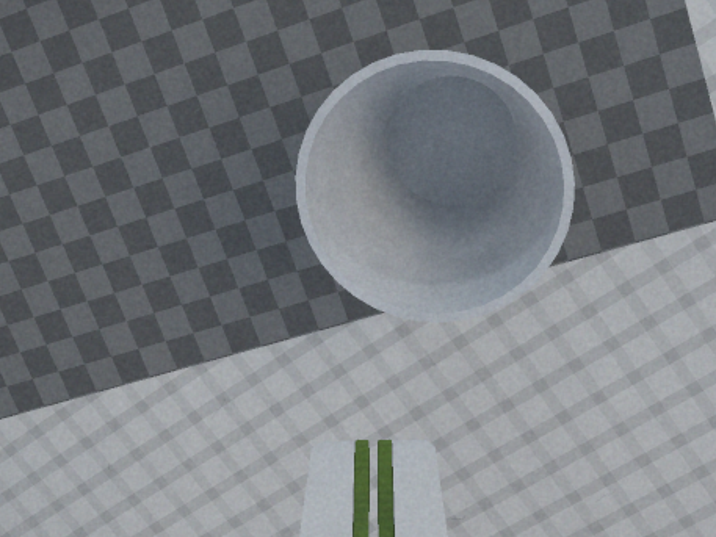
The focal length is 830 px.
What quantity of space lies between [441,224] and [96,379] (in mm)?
183

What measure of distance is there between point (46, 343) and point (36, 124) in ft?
0.333

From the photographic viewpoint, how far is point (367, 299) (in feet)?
0.853

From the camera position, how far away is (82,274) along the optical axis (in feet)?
1.247

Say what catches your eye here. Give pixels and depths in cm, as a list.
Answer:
- cup (434, 185): 33.6 cm

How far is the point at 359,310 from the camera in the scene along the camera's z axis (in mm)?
363

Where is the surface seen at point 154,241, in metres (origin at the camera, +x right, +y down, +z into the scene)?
(-0.089, -0.012, 0.369)

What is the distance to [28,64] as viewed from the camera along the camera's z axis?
0.354 m

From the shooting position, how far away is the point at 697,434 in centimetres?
35.5

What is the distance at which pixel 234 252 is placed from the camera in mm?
364

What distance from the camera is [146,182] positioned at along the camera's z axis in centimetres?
36.1

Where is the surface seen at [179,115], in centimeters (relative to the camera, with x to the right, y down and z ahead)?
(-7.4, -6.4, 34.9)

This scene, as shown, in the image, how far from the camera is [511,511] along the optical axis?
1.251ft
